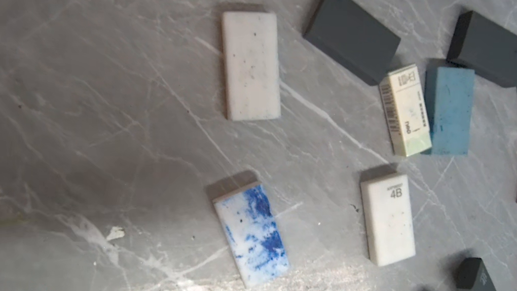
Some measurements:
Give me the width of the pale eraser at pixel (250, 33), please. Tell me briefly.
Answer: About 24 mm, judging by the image.
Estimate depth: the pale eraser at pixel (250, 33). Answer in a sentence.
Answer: I'd estimate 152 mm.
